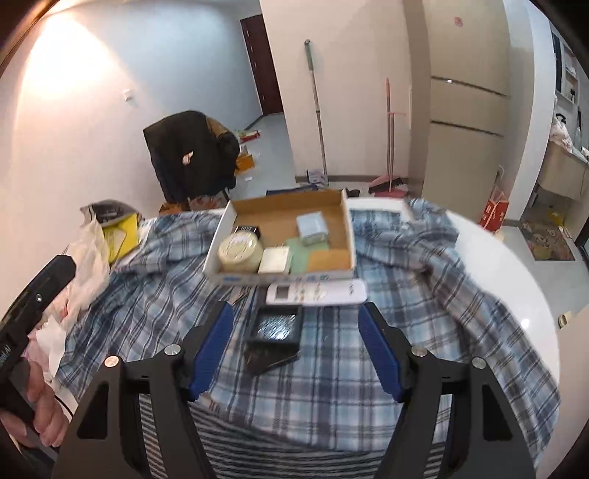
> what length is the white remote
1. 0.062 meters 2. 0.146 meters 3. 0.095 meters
2. 0.146 meters
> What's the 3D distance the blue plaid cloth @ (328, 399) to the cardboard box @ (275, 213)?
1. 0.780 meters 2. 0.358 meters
2. 0.358 meters
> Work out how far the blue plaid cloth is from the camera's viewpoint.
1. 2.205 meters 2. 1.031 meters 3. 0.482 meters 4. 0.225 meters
4. 0.225 meters
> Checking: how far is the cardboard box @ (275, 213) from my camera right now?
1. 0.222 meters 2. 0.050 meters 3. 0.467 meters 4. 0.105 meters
3. 0.467 meters
